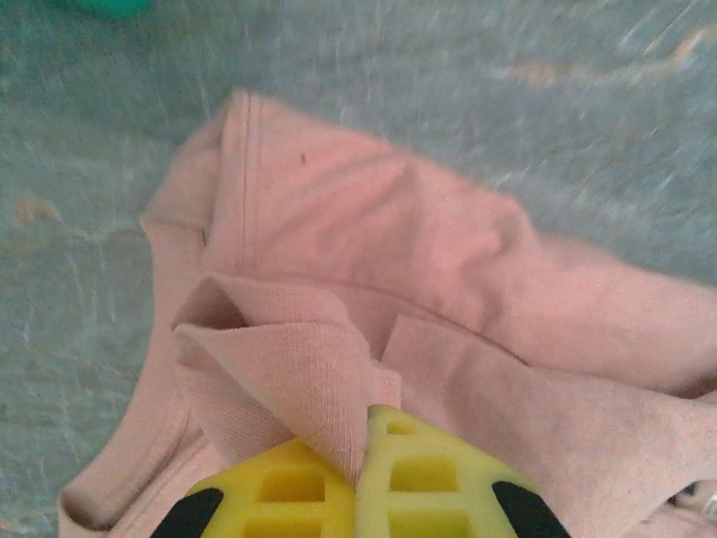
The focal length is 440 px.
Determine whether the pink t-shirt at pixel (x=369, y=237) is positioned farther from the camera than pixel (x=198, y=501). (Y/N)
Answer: Y.
